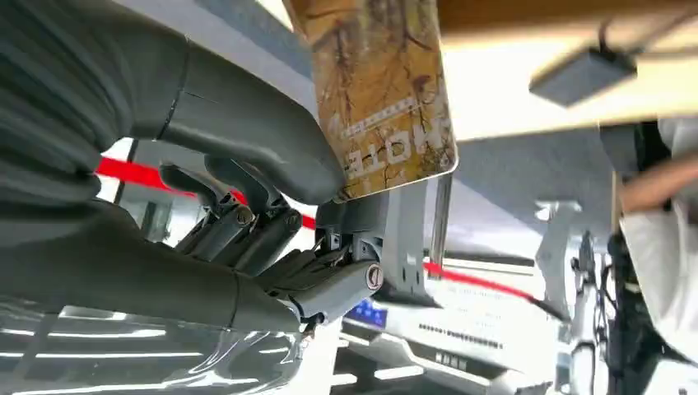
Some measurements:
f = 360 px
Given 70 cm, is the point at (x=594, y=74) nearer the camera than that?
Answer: yes
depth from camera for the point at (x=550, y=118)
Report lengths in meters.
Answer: The depth is 0.427 m.
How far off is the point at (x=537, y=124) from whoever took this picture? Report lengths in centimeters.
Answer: 44.6 cm from the camera.
